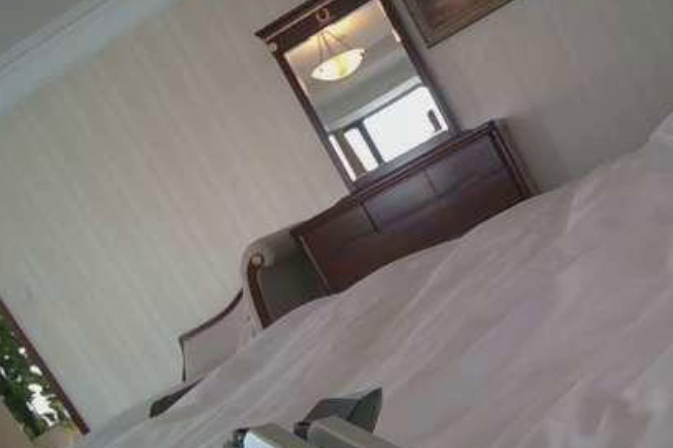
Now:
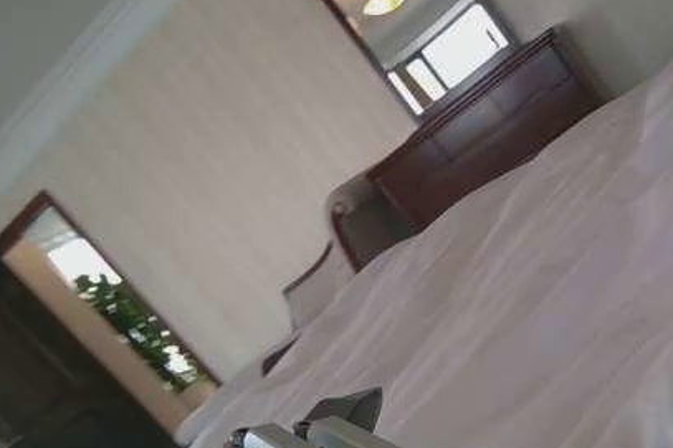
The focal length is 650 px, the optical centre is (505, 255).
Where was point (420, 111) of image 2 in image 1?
[355, 178]
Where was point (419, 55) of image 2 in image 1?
[358, 124]
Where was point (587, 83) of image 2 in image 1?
[519, 176]
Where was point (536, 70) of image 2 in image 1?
[472, 157]
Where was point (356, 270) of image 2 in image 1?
[265, 323]
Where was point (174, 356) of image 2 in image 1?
[38, 395]
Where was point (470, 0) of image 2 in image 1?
[417, 82]
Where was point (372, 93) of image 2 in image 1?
[309, 153]
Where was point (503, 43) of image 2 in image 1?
[443, 127]
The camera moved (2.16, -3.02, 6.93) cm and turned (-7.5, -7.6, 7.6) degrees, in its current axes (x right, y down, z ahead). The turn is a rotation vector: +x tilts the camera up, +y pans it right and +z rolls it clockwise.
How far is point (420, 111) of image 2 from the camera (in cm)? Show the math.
Same point in image 1: (355, 178)
Lens distortion: small
With the camera's turn undone = (355, 178) rotated by (7.5, 7.6, -7.6) degrees = (427, 108)
Parallax in x = 427 - 420 = 7 px, too small to triangulate
Depth ~ 347.0 cm
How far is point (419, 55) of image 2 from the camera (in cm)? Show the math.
Same point in image 1: (358, 124)
Lens distortion: small
With the camera's turn undone = (358, 124) rotated by (7.5, 7.6, -7.6) degrees = (421, 52)
Parallax in y = 52 - 55 = -3 px, too small to triangulate
Depth ~ 340.7 cm
